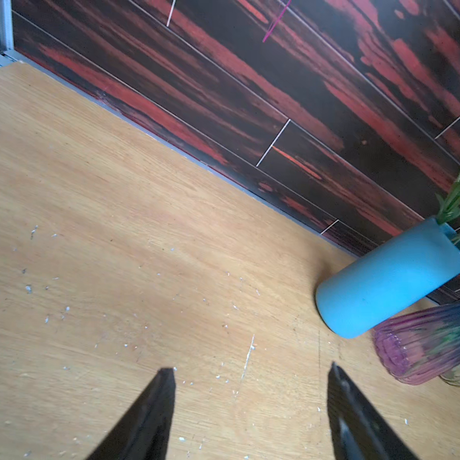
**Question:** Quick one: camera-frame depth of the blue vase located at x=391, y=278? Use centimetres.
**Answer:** about 34.8 centimetres

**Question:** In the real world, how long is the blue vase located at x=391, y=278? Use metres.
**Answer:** about 0.200 metres

